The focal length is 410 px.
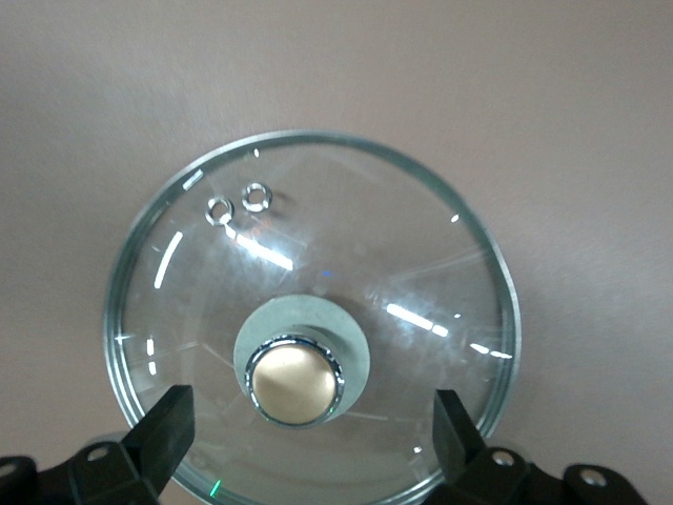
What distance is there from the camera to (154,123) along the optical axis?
0.225 m

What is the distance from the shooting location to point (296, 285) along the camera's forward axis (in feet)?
0.774

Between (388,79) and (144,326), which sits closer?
(388,79)

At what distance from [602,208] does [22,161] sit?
0.328m

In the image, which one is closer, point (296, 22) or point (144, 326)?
point (296, 22)

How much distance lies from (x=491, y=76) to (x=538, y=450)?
22.2 cm

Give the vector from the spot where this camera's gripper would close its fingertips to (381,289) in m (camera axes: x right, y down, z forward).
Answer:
(0.034, -0.043, 0.071)

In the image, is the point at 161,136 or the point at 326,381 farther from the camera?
the point at 161,136

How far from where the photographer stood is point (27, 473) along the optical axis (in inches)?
3.79

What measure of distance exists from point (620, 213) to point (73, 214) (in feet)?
1.021

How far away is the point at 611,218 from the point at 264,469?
25.4cm

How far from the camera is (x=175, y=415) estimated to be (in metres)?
0.133

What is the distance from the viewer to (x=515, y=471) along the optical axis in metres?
0.099

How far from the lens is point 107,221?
0.764ft

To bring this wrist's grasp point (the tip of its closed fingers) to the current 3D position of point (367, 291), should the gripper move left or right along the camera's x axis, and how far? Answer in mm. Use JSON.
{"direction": "right", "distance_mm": 26}

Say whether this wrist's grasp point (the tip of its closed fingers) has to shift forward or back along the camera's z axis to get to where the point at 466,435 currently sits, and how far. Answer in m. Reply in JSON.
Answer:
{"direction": "back", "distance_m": 0.046}

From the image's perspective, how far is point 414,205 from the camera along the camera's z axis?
228 millimetres

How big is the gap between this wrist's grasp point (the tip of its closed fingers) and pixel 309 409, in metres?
0.017

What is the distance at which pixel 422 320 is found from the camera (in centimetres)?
23.7

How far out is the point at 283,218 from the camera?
230mm

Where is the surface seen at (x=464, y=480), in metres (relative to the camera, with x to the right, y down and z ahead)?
(0.028, 0.050, 0.091)

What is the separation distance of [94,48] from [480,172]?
8.71 inches

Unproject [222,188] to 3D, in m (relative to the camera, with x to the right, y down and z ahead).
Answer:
(-0.066, -0.038, 0.229)

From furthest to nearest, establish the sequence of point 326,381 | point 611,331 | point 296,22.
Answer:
point 611,331
point 296,22
point 326,381

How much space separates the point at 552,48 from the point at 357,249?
0.150m

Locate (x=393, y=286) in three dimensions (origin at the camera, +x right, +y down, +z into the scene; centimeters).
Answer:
(3.1, 1.7, 23.5)

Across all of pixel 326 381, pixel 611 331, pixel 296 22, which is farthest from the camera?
pixel 611 331
